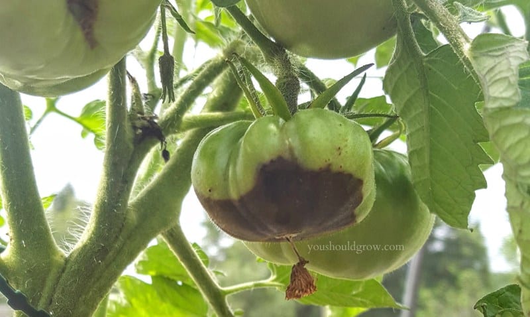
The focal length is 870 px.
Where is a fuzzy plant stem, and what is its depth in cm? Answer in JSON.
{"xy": [272, 58], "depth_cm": 31.7}
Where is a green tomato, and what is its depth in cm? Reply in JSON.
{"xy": [368, 235], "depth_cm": 35.2}
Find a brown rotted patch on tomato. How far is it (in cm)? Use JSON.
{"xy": [288, 204], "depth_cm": 28.2}
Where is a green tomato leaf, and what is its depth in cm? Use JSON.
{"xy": [439, 127], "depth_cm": 31.4}
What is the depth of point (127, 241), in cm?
33.6
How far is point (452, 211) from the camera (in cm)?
32.6
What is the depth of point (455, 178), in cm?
32.0
